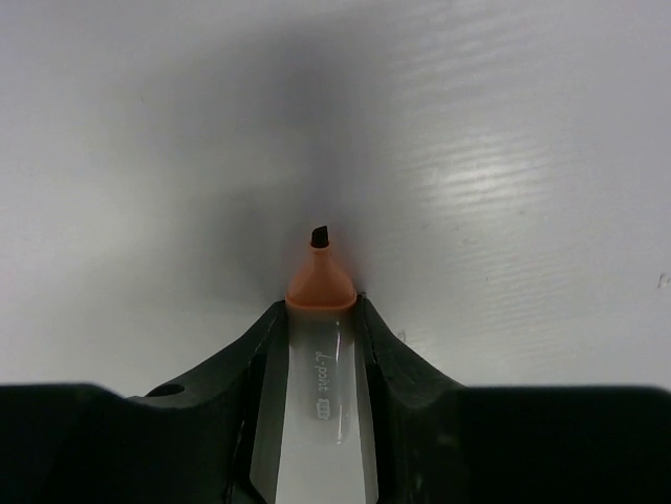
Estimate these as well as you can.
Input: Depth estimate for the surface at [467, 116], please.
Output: 11.3 cm
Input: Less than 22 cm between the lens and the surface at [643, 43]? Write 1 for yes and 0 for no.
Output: 1
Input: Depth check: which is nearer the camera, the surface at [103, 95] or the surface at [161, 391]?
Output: The surface at [161, 391]
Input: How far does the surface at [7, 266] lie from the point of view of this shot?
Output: 14.6 cm
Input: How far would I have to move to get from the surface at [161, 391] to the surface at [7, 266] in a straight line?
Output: 11.5 cm
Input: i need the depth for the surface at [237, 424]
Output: 6.9 cm
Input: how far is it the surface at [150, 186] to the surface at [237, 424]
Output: 8.7 cm
